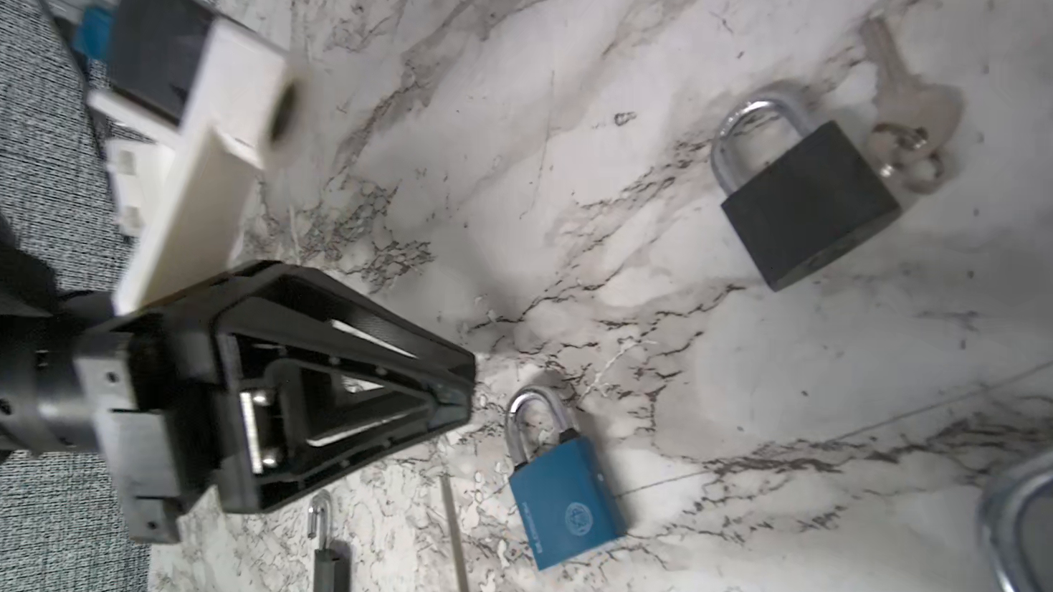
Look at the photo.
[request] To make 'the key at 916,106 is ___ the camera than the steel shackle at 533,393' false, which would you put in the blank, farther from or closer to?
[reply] Farther from
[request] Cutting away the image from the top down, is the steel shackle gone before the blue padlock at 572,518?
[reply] Yes
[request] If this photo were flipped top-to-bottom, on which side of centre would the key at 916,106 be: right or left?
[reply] Right
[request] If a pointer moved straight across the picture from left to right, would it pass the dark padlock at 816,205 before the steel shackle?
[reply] No
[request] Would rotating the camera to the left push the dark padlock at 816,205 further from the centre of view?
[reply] Yes
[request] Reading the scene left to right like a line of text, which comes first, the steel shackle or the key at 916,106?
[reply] The steel shackle
